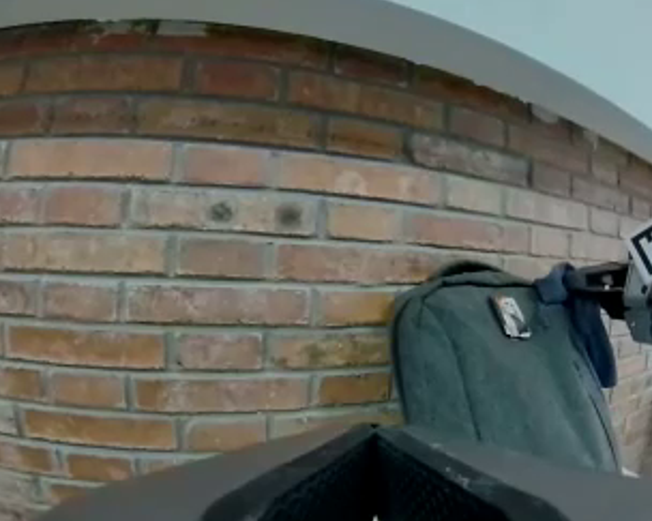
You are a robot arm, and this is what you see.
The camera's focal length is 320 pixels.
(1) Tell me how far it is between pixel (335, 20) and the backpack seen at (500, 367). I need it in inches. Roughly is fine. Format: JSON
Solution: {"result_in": 17}
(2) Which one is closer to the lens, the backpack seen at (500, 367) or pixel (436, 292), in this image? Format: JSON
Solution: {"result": "backpack seen at (500, 367)"}
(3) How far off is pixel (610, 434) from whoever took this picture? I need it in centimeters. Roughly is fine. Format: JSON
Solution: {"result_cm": 26}
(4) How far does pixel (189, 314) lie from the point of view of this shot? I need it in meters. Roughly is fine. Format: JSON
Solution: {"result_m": 0.39}
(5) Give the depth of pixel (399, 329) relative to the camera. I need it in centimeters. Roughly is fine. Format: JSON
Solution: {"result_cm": 36}
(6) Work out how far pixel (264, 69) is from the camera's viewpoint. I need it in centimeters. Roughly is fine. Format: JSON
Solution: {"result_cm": 40}
